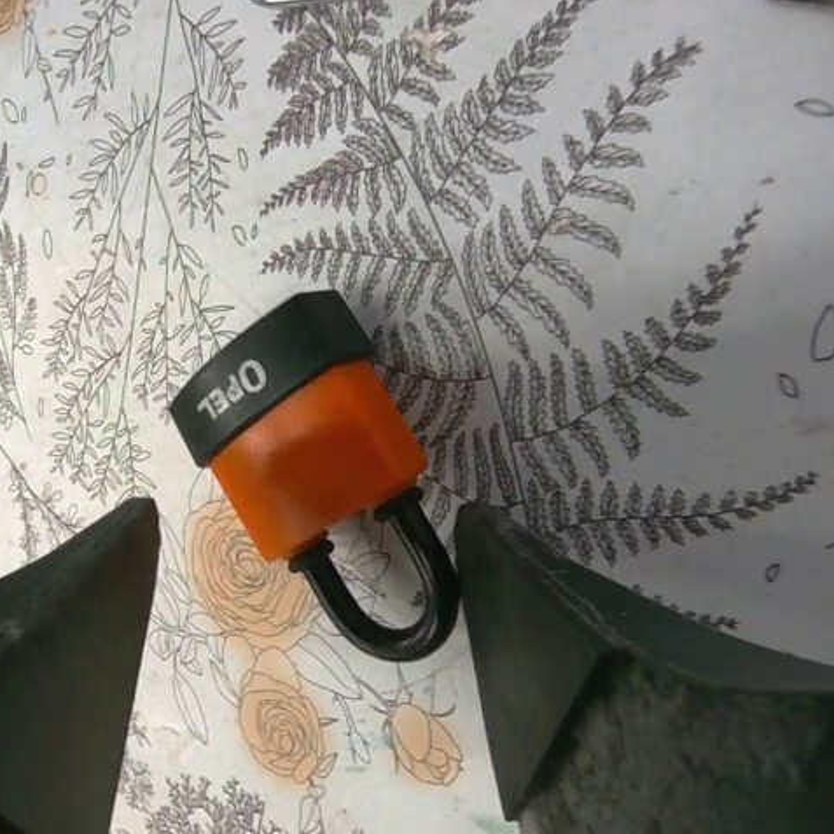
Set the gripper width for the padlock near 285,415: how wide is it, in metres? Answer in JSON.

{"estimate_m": 0.040}

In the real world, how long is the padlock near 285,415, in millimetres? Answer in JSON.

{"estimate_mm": 72}

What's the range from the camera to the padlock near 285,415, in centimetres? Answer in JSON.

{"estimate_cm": 14.6}

